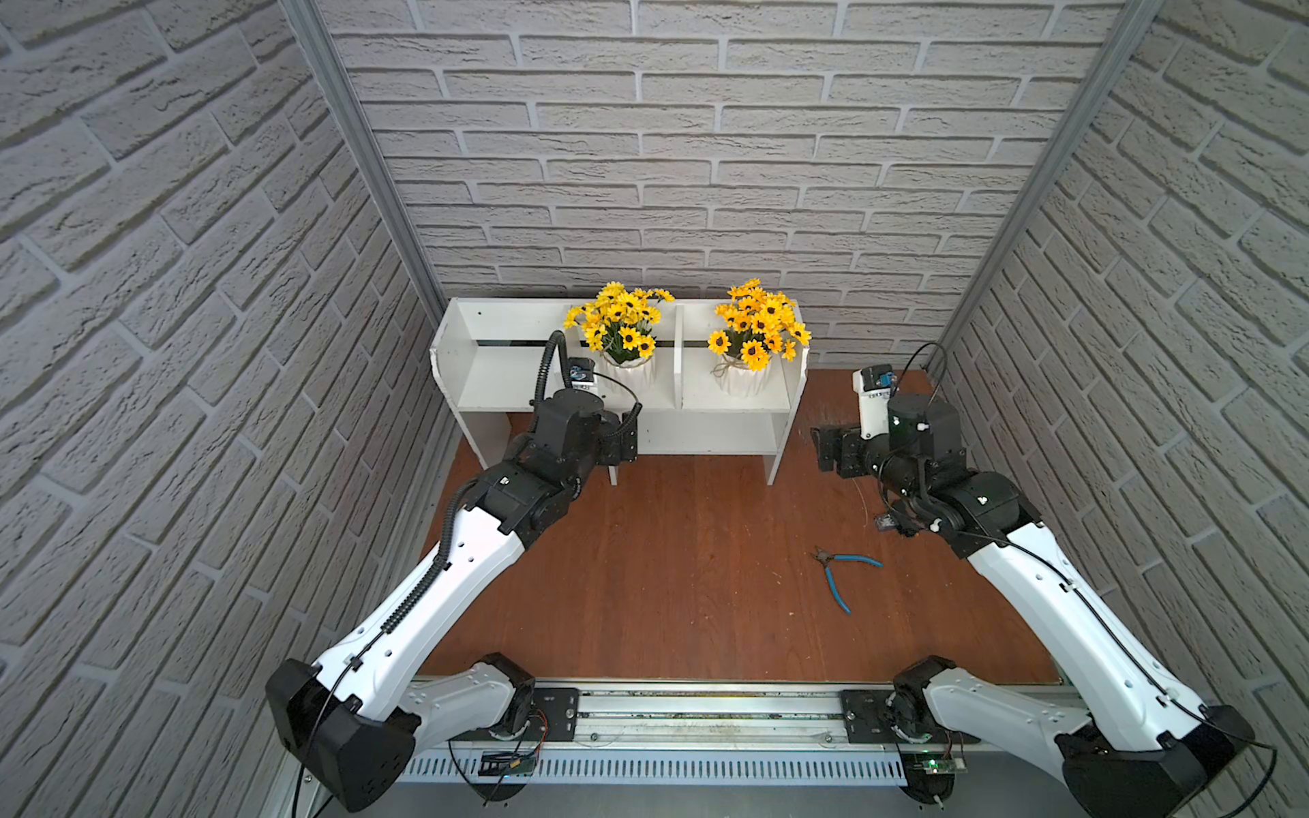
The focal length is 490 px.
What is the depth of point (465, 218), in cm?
98.7
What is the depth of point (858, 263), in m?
1.06
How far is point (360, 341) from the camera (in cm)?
86.7
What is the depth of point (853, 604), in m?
0.87
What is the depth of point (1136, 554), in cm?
72.0
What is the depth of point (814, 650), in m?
0.82
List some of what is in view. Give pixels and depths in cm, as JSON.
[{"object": "blue handled pliers", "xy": [826, 559], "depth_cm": 91.7}]
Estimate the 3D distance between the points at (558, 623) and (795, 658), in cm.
40.4
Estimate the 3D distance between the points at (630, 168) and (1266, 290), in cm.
88.1
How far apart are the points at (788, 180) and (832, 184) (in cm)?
8.5
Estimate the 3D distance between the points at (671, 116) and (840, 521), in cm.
79.9
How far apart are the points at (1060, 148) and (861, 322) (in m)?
0.46
